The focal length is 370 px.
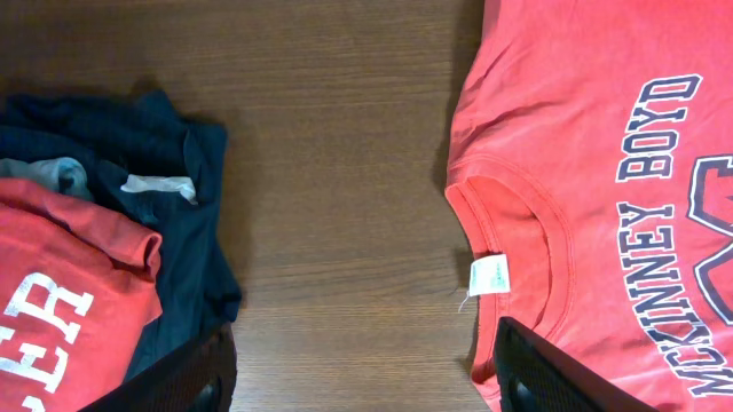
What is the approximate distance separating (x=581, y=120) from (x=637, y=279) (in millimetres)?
144

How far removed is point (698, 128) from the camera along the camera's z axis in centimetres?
30.3

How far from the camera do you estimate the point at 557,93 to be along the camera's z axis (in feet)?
1.017

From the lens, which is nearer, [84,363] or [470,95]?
[84,363]

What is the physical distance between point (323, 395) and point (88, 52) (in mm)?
380

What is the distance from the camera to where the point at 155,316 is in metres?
0.271

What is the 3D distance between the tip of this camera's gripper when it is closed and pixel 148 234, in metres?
0.223

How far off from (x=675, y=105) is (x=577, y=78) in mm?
83

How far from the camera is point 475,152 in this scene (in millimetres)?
316

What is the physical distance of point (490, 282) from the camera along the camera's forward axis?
1.042 ft

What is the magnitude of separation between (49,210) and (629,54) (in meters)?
0.461

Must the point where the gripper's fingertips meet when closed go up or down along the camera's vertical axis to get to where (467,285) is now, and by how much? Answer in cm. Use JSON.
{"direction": "down", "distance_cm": 3.4}

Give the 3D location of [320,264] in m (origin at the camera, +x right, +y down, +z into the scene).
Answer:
(-0.043, 0.051, 0.332)

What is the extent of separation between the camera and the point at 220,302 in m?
0.326

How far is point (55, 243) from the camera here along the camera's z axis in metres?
0.254

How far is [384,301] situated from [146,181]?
0.214 metres

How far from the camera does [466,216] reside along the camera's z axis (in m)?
0.321

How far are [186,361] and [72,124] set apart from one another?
334 millimetres

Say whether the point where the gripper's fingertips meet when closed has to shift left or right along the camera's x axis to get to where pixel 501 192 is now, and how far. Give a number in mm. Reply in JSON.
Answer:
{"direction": "right", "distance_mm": 114}

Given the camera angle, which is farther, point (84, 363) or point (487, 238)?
point (487, 238)

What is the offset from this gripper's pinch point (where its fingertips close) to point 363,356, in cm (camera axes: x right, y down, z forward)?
(-0.3, 10.0, 23.9)

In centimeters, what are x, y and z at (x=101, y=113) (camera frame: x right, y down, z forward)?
(-22.7, -8.0, 31.3)

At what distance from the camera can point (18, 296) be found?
9.79 inches

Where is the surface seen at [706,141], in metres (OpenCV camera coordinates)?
(0.279, -0.055, 0.304)

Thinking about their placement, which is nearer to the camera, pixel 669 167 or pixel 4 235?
pixel 4 235
